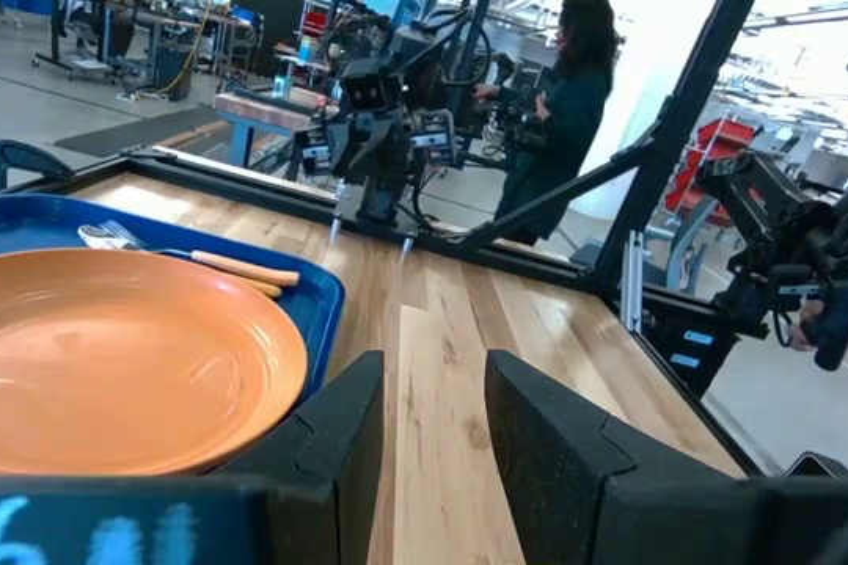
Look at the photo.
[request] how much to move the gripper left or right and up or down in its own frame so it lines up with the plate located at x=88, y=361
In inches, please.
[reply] 8.5 inches left, 4.2 inches down.
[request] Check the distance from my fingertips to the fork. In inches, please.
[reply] ~17.1 inches.
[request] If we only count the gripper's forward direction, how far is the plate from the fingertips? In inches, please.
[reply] ~8.0 inches.
